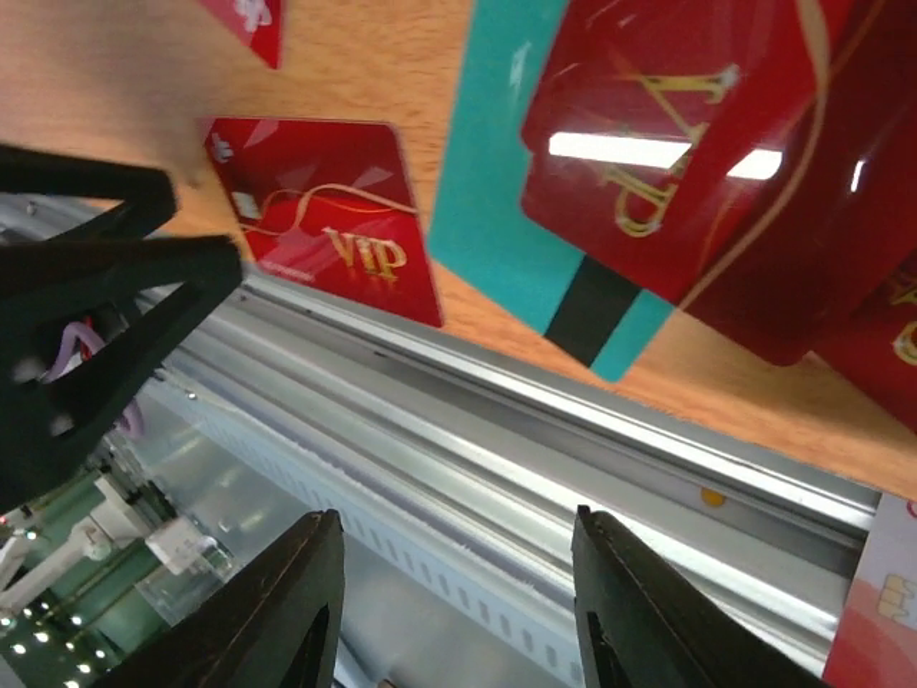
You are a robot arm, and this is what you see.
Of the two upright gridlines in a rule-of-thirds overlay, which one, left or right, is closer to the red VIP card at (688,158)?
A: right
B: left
A: right

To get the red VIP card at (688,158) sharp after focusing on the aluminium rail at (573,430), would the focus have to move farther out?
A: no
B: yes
A: no

